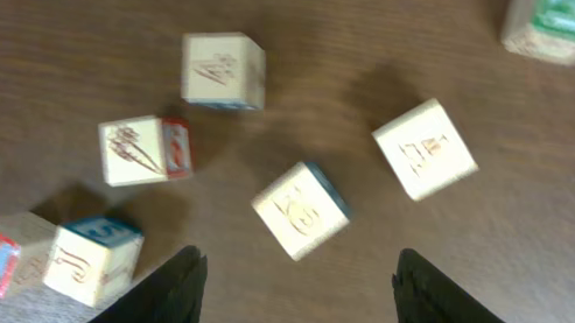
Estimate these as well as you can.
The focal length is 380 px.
Operator: If we only count the gripper's forward direction, how far is the small green-lettered light-wood cube @ (569, 0) from the fingertips?
Robot: Approximately 0.085 m.
Operator: Does reaching the small green-lettered light-wood cube @ (569, 0) mean moving the hand left or right?
Robot: I'd say right.
